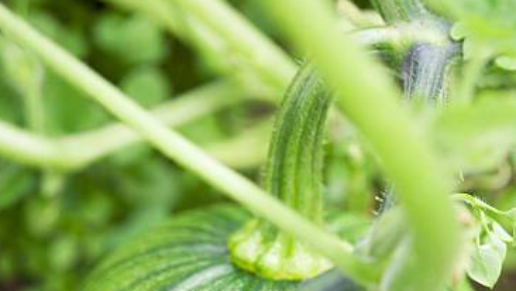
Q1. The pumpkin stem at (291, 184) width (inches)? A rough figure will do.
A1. 1

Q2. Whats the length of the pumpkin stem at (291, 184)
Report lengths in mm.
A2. 103

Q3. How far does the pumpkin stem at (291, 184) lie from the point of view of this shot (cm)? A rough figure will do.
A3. 88

